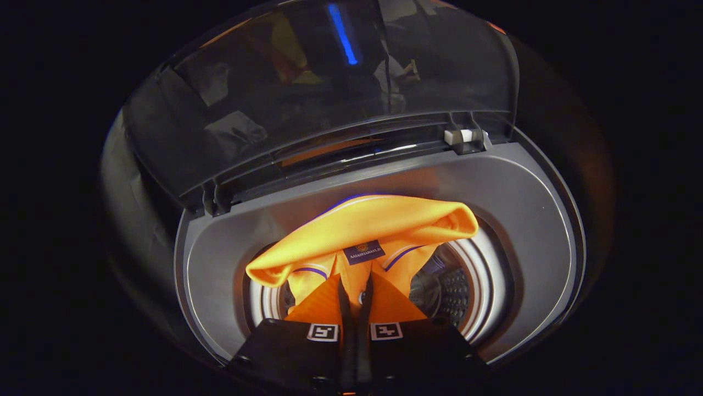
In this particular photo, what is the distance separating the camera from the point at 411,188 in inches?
4.77

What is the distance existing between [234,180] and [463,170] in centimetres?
18.2

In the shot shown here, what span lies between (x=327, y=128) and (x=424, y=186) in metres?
0.082

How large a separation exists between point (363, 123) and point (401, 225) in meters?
0.082

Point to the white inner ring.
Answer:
[483, 275]

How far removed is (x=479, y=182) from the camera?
0.389 ft

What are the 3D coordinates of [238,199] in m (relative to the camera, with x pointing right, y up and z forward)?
(-0.103, 0.005, 0.134)

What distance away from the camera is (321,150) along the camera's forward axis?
125mm

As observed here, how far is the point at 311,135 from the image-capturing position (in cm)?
11.4

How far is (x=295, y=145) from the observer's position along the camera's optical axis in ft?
0.389

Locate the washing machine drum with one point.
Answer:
(450, 286)

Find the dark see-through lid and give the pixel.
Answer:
(329, 82)

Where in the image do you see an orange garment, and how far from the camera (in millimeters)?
(362,228), 111 millimeters

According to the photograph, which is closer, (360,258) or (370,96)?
(370,96)

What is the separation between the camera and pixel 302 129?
0.110 m

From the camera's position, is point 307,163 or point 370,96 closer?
point 370,96

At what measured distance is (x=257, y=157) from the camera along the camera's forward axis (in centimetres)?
12.0

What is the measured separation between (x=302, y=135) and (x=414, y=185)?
0.088 meters

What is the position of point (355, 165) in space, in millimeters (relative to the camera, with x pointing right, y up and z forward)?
(-1, 31, 122)

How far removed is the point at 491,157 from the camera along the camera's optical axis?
0.327ft
